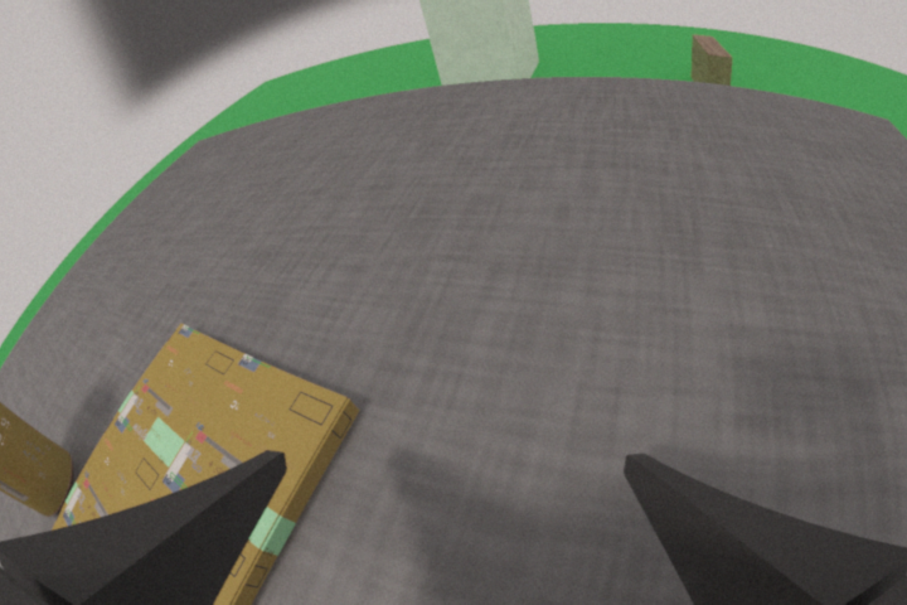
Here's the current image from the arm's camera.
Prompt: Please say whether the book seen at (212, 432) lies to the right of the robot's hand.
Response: No.

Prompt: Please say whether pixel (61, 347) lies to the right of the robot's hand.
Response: No.

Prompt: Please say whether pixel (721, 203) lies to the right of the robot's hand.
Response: Yes.

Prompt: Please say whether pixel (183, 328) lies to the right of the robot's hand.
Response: No.

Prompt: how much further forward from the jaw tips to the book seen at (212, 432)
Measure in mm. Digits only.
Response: 50

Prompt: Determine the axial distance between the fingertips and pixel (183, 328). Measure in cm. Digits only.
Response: 11.3

